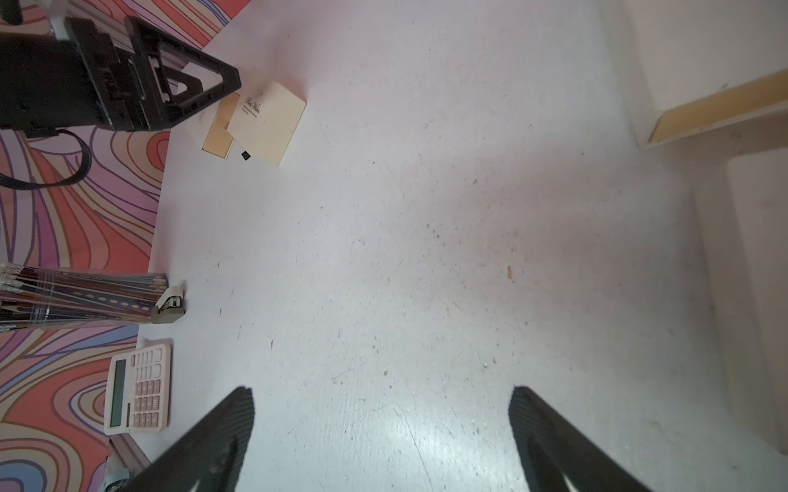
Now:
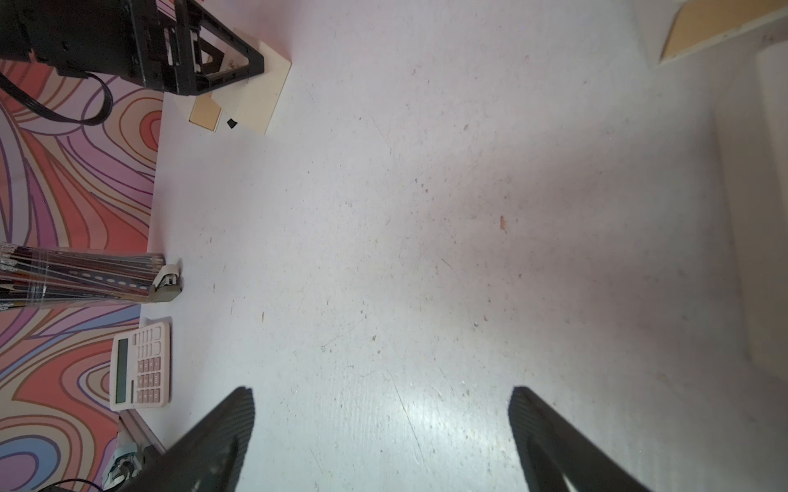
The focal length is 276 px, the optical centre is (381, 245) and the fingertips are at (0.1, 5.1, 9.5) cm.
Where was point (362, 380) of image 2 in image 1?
[373, 414]
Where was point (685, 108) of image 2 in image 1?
[668, 186]
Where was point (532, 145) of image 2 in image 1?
[536, 204]
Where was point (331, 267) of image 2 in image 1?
[343, 301]
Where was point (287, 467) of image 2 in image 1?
out of view
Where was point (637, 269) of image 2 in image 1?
[632, 325]
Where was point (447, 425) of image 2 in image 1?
[457, 462]
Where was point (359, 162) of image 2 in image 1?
[372, 203]
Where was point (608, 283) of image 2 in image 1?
[606, 335]
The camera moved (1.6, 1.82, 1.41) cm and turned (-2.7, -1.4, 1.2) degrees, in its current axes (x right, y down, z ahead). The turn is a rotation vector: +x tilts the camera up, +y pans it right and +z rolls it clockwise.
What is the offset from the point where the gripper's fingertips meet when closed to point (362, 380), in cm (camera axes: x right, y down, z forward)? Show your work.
Match in image 1: (373, 414)
Lens distortion: small
Corrected for the turn = (373, 414) rotated by (2.7, 1.4, -1.2) degrees = (383, 397)
Disparity in x = 383 − 362 = 21 px
Pixels from centre = 383 − 381 = 2 px
Depth = (focal length × move right − pixels from centre × move ahead) ÷ disparity = (276 × 1.6 − 2 × 1.41) ÷ 21 = (441.6 − 2.82) ÷ 21 = 438.78 ÷ 21 = 20.9 cm
Right of the camera ≈ -1.5 cm
Down from the camera ≈ 9.5 cm
Offset = (right, down, depth) − fingertips = (-1.5, 9.5, 20.9) − (0.1, 5.1, 9.5) = (-1.6, 4.4, 11.4) cm
Is that point where the fingertips would close? no
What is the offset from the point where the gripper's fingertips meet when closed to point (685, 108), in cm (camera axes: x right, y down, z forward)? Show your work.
Match in image 1: (668, 186)
Lens distortion: small
Corrected for the turn = (668, 186) rotated by (2.7, 1.4, -1.2) degrees = (685, 164)
Disparity in y = 164 − 108 = 56 px
Pixels from centre = 164 − 245 = -81 px
Depth = (focal length × move down − pixels from centre × move ahead) ÷ disparity = (276 × 1.82 − (-81) × 1.41) ÷ 56 = (502.32 − (-114.21)) ÷ 56 = 616.53 ÷ 56 = 11.0 cm
Right of the camera ≈ 12.1 cm
Down from the camera ≈ -5.1 cm
Offset = (right, down, depth) − fingertips = (12.1, -5.1, 11.0) − (0.1, 5.1, 9.5) = (12.0, -10.2, 1.5) cm
Is that point where the fingertips would close? no
